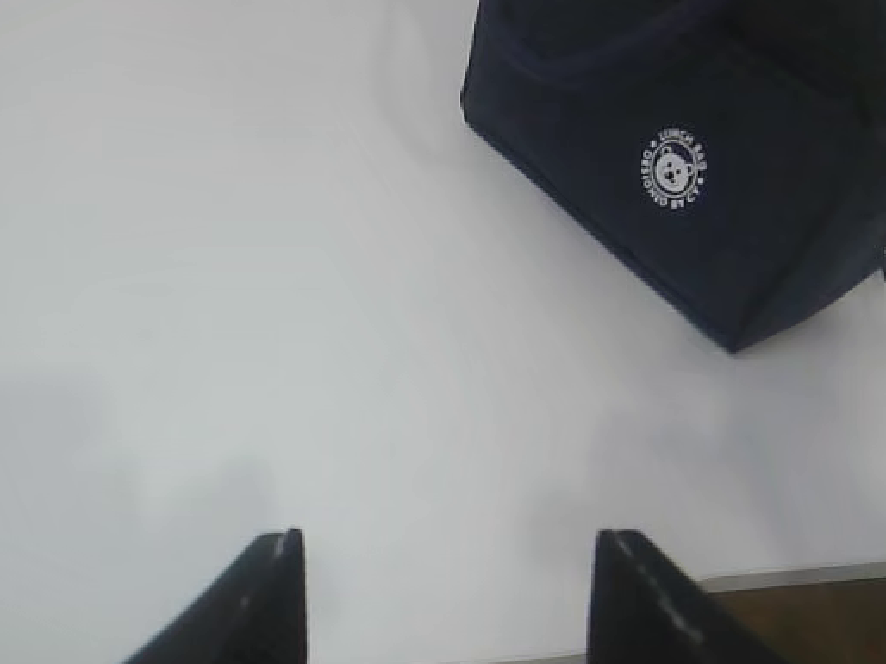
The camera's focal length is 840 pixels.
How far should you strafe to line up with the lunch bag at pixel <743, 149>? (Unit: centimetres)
right by 10.7 centimetres
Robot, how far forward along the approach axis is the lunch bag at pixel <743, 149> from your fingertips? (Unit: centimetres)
21.7 centimetres
